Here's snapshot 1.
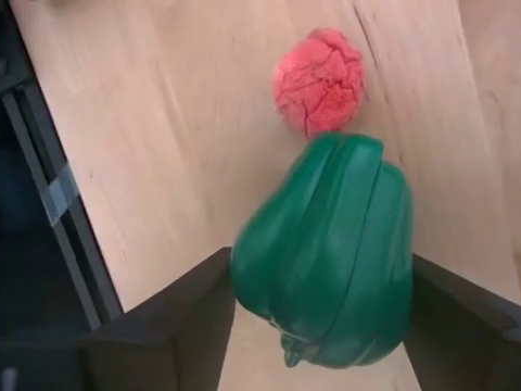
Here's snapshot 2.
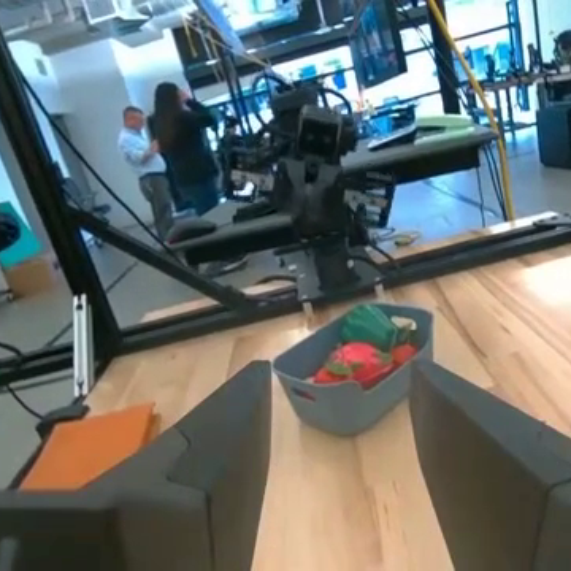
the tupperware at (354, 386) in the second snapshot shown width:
16 cm.
